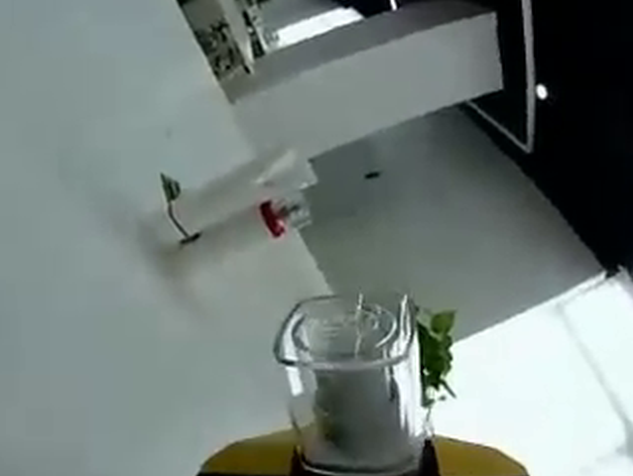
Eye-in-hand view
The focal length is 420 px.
Is distance camera to the spot at (572, 252) smaller than 1 m? Answer: no
What's farther from the viewpoint: the spot at (336, 40) or the white desk seen at (42, 276)? Answer: the spot at (336, 40)
What distance separates the spot at (524, 455) from the camera? Roughly is fine. Answer: approx. 2.1 m
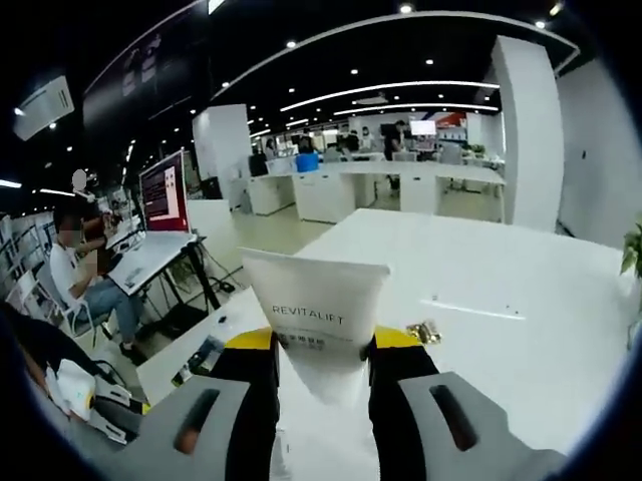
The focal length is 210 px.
Is distance camera to the white tube seen at (316, 313) smaller than 0.19 m? Answer: yes
What's farther from the viewpoint: the spot at (439, 317) or the spot at (188, 179)? Answer: the spot at (188, 179)
What distance separates the spot at (453, 318) from the camera? Roughly is fine. Answer: approx. 0.4 m
